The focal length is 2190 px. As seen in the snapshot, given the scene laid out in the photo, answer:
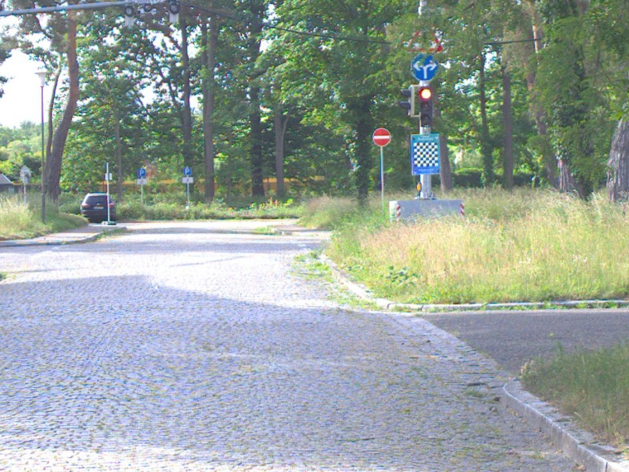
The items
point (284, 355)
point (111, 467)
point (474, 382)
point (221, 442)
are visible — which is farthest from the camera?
point (284, 355)

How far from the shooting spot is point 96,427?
539 inches

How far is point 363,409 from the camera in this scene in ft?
49.5

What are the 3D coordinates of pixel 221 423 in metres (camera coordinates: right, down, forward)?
(-0.59, 1.18, 13.90)

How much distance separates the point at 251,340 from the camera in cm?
2096

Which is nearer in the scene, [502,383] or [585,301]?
[502,383]

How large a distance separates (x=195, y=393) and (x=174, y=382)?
2.21 ft

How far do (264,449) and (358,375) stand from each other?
4935 millimetres

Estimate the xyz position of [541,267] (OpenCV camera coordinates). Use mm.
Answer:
(2899, 407, 28168)

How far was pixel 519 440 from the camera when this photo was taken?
13.5 meters

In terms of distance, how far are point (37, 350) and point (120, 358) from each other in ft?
4.55

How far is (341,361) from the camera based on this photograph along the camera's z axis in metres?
18.8

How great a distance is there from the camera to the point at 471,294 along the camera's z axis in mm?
27537

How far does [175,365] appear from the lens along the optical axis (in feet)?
59.8

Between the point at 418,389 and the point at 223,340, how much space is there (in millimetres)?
4491

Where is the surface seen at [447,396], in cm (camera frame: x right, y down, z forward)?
(98, 117, 1607)

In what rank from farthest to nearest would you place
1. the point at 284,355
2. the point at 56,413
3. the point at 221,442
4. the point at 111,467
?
the point at 284,355
the point at 56,413
the point at 221,442
the point at 111,467

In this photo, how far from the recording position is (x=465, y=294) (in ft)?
90.5

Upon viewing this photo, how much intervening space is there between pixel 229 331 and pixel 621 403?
9.27 meters

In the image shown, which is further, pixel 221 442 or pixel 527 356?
pixel 527 356

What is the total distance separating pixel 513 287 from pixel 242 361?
9.31 metres

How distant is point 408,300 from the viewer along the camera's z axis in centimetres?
2865

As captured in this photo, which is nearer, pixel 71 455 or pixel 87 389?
pixel 71 455
